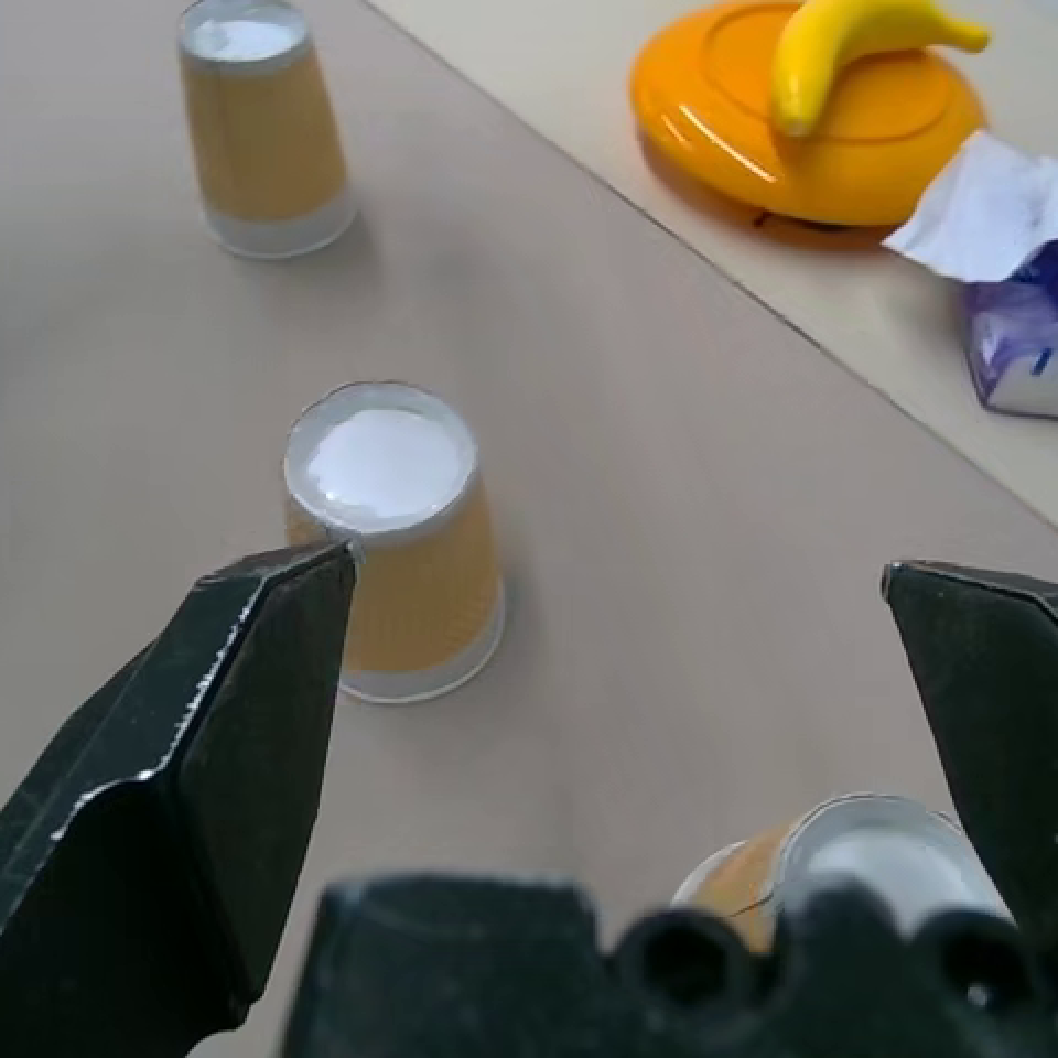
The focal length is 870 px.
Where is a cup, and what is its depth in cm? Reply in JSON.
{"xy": [272, 170], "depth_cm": 35.7}
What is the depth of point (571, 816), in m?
0.265
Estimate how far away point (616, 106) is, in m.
0.497
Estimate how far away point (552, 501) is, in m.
0.332
